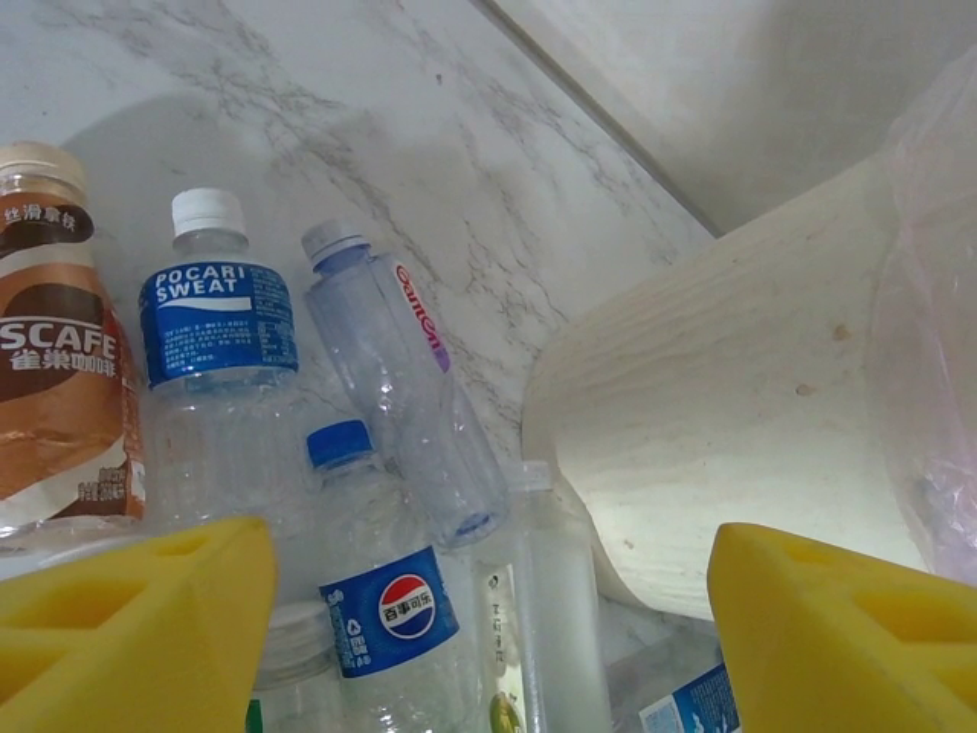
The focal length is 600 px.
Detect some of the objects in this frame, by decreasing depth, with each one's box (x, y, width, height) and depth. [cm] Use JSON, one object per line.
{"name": "clear plastic bottle", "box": [473, 461, 139, 272], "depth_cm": 34.9}
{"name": "clear plastic bottle", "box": [608, 622, 131, 111], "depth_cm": 34.8}
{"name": "clear plastic bottle", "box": [302, 221, 205, 326], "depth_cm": 30.5}
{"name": "white trash bin", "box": [524, 159, 400, 459], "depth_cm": 26.0}
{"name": "clear plastic bottle", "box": [307, 420, 172, 313], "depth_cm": 25.9}
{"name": "clear plastic bottle", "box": [246, 602, 101, 131], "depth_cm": 24.6}
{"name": "clear plastic bottle", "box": [140, 189, 164, 349], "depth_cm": 24.5}
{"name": "brown coffee bottle", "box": [0, 142, 145, 396], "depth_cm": 20.7}
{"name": "clear plastic bag", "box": [867, 47, 110, 538], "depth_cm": 19.3}

